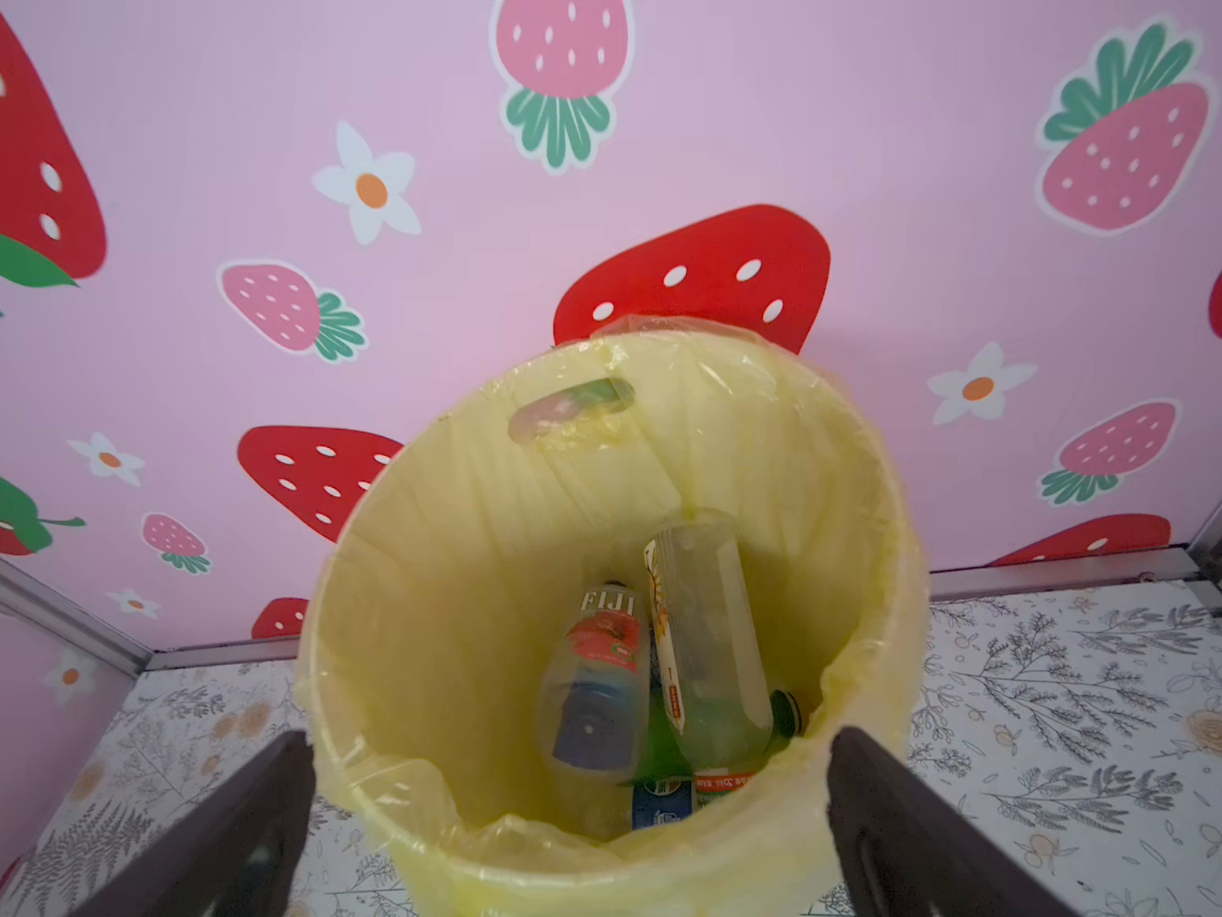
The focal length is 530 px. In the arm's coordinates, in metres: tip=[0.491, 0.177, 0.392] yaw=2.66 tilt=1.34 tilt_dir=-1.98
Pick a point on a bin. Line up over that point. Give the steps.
Bin: pixel (397, 573)
Going straight down, the gripper lands at: (651, 884)
Error right in the image: about -0.137 m
Error up in the image: about 0.155 m
Image right, in the arm's axes = (cos(yaw), sin(yaw)) = (cos(2.66), sin(2.66)) = (-0.886, 0.463)
Image up, in the arm's axes = (-sin(yaw), cos(yaw)) = (-0.463, -0.886)
Move = error right * image right + error up * image up = -0.137 * (-0.886, 0.463) + 0.155 * (-0.463, -0.886) = (0.050, -0.201) m
Goal = tip + move = (0.491, 0.177) + (0.050, -0.201) = (0.541, -0.024) m
Distance to move = sqrt(0.050^2 + (-0.201)^2) = 0.207 m
Lined up before moving (within 0.02 m)? 0.207 >= 0.02, so no
